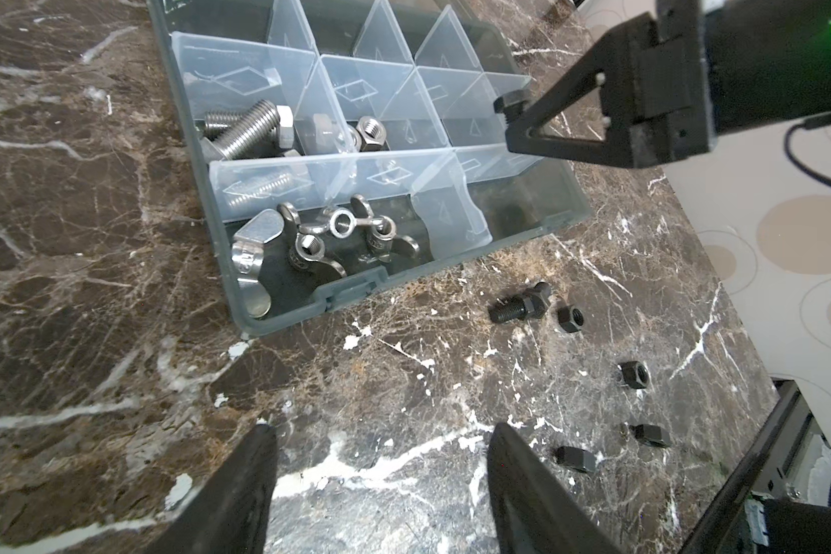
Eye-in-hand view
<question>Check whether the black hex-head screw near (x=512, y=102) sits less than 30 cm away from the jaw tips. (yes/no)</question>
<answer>Yes</answer>
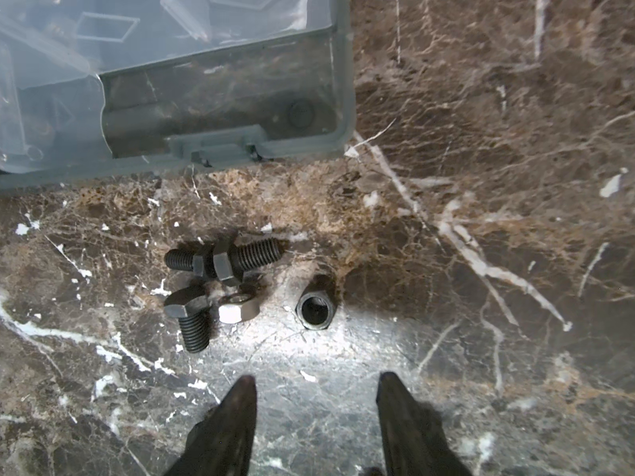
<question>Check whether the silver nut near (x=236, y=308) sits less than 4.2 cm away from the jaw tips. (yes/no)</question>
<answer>No</answer>
